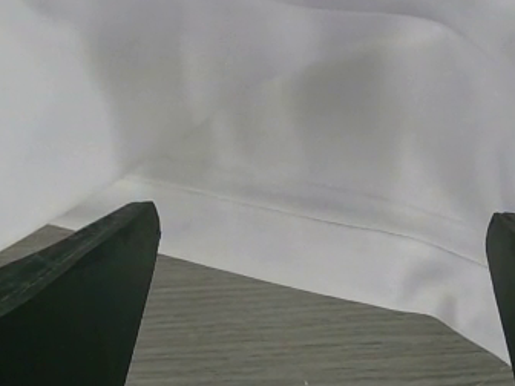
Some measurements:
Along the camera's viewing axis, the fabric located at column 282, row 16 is 214 mm out.
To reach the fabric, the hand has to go left.
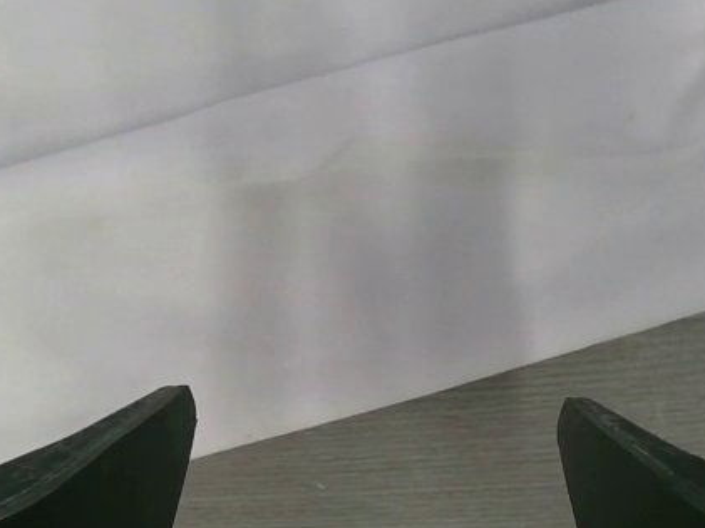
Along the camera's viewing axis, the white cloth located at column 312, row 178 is 203 mm out.
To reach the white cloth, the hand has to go left.
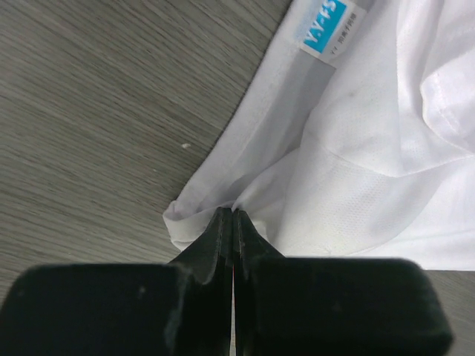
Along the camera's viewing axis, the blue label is 123 mm out.
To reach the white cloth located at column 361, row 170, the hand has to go right.
